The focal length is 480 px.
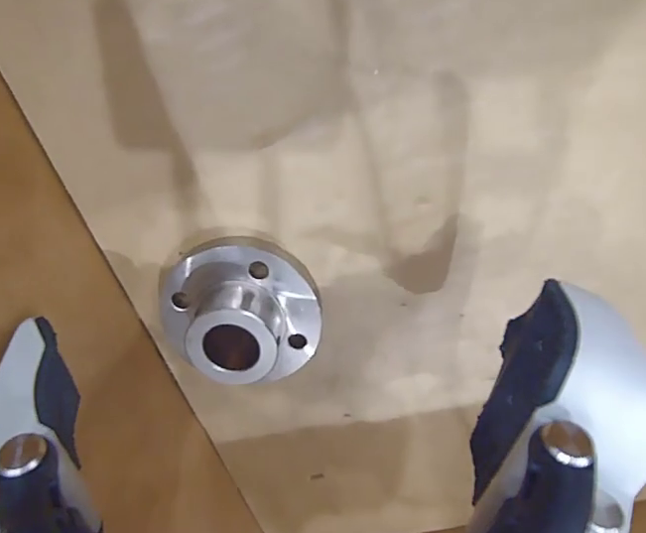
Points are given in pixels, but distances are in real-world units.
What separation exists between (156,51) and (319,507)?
19.3cm

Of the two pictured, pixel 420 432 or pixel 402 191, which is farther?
pixel 420 432

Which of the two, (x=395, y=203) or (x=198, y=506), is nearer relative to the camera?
(x=395, y=203)

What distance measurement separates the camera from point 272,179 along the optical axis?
14.2 centimetres

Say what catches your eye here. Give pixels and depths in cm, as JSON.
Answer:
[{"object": "silver metal flange hub", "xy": [240, 324], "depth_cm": 14.8}, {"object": "box floor", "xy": [523, 37], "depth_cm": 12.4}]

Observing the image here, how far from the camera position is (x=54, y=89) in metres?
0.133

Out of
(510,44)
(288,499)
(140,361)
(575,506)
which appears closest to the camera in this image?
(575,506)

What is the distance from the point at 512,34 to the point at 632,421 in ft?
0.317

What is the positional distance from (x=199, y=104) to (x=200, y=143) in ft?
0.036

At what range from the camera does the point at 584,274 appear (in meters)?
0.153

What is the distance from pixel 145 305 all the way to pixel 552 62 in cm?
14.6

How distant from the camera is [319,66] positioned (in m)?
0.128

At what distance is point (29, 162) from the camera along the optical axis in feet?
0.447

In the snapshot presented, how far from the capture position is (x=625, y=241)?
0.147 m

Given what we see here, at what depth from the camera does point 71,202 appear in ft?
0.491

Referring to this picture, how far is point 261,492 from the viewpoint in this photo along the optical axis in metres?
0.207

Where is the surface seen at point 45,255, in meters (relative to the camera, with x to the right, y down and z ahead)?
(-0.082, -0.003, 0.133)

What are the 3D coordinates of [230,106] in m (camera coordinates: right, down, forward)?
(-0.027, -0.044, 0.134)
